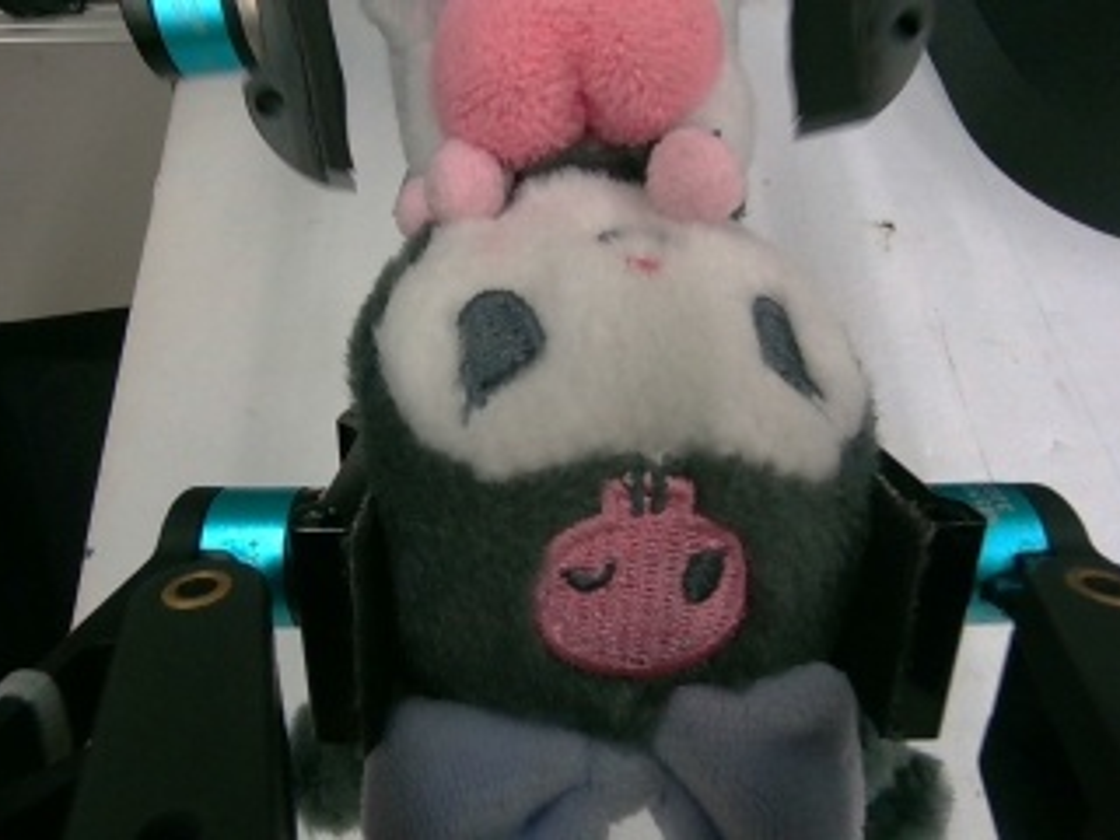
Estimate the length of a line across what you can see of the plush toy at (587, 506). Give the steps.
Physical size ≈ 4.1 cm
Edges: (367, 513), (867, 499)
Size in the image = √((867 - 367)² + (513 - 499)²) = 500 px
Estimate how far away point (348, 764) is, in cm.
6.7
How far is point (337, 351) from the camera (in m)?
0.243
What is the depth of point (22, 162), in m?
1.212
